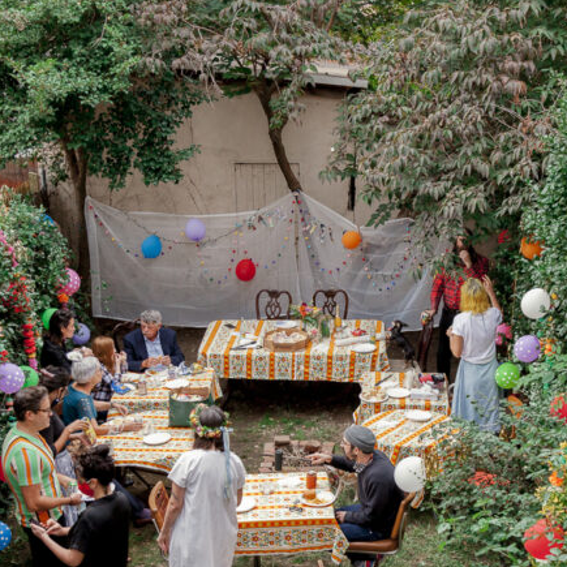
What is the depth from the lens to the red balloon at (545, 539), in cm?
475.8
